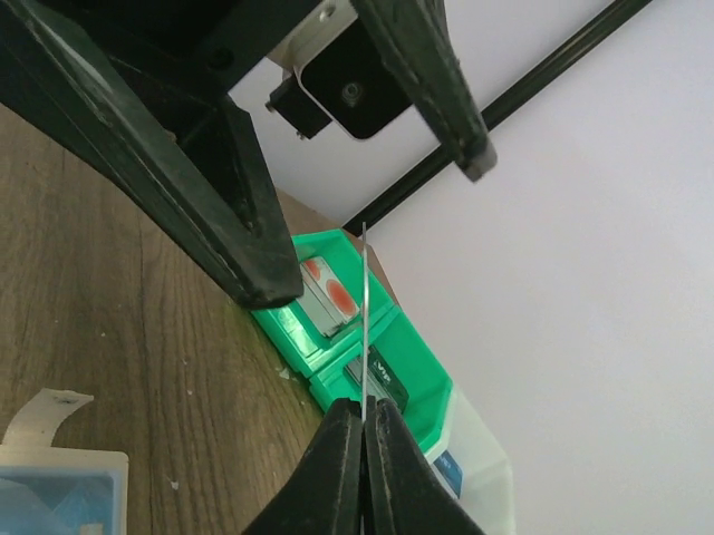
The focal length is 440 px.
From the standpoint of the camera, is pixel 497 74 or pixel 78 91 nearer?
pixel 78 91

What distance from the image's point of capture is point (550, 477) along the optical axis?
58.6 centimetres

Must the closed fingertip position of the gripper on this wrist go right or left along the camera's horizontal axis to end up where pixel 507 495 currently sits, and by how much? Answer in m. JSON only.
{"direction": "right", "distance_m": 0.164}

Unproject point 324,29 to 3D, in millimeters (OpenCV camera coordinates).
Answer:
(-10, -81, 146)

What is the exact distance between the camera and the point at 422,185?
86.3 cm

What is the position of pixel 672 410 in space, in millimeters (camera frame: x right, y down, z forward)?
(390, 176, 529)

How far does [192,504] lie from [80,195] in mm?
257

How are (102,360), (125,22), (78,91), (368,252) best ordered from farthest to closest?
(368,252)
(102,360)
(125,22)
(78,91)

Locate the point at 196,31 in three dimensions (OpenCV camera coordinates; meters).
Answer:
(-0.041, -0.062, 0.113)

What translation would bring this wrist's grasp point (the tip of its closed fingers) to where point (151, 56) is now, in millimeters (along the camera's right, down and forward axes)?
(-50, -85, 8)

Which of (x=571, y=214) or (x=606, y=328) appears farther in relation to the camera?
(x=571, y=214)

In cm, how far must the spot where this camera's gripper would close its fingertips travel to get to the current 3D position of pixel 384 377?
44.4

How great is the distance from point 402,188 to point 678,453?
595mm

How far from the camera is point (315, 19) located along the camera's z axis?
5.83 inches

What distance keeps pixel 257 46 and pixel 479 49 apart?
689mm

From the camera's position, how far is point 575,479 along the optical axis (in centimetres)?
56.9

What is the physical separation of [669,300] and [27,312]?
68.2 cm

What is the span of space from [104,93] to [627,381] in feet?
2.162

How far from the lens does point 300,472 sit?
0.205ft

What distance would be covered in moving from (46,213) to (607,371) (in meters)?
0.653

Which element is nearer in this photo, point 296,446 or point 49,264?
point 49,264

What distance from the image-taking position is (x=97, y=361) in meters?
0.280

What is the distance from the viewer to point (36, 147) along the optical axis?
349mm

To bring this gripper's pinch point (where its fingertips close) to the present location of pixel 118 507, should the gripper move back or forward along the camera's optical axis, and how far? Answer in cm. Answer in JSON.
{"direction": "forward", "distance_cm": 14.0}

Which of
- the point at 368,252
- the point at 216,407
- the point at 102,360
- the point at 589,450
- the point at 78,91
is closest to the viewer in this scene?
the point at 78,91

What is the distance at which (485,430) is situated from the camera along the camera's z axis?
0.538 meters

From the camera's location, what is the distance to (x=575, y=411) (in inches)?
23.29
